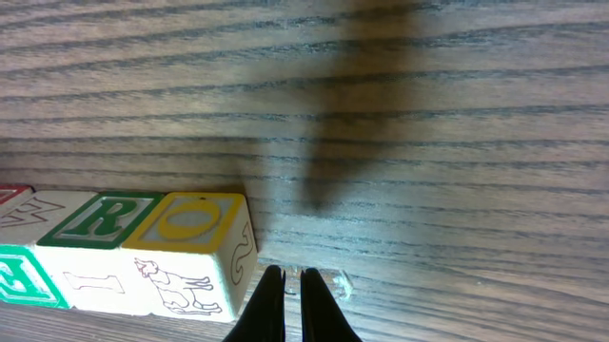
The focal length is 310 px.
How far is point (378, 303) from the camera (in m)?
0.126
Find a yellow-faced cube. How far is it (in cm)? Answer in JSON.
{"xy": [188, 247], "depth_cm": 8.7}
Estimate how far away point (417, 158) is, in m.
0.092
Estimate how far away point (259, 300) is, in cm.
7.1
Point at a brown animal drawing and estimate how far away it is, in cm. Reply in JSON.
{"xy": [178, 288], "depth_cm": 9.3}
